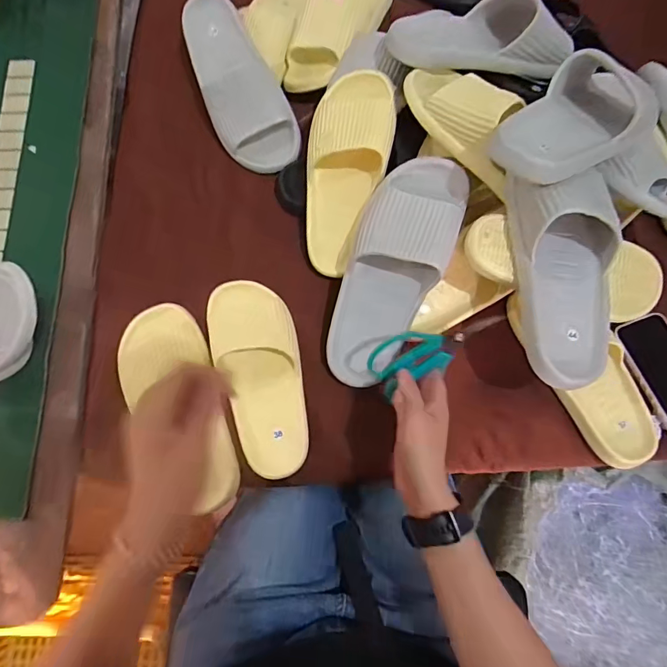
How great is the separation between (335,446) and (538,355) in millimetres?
272

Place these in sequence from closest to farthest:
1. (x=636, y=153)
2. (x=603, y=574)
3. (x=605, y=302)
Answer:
(x=605, y=302) < (x=636, y=153) < (x=603, y=574)

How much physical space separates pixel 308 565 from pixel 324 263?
358 mm

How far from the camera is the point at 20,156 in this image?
2.007ft

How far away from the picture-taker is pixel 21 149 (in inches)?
24.20

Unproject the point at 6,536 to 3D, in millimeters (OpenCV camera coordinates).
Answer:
(-362, 224, 476)

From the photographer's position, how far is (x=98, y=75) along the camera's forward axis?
0.647 metres

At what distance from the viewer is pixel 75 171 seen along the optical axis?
0.604 metres

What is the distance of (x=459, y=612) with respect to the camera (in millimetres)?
356

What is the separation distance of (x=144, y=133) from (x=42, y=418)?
0.410m

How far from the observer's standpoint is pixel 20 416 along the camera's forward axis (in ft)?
1.679

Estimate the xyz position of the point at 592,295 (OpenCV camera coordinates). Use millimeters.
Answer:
(277, -41, 460)

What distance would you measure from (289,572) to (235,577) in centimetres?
5.7

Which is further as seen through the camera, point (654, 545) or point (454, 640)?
point (654, 545)

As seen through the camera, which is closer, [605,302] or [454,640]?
[454,640]

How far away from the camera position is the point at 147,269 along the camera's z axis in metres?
0.555

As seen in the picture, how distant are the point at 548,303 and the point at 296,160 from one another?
1.244 feet

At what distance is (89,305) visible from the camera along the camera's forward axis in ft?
1.803

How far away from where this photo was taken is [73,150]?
2.009 ft

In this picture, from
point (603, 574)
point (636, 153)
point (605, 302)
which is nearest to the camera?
point (605, 302)

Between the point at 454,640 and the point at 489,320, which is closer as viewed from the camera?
the point at 454,640

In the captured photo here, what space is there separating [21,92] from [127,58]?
162 millimetres

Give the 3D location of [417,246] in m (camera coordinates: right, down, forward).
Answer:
(0.094, -0.097, 0.481)
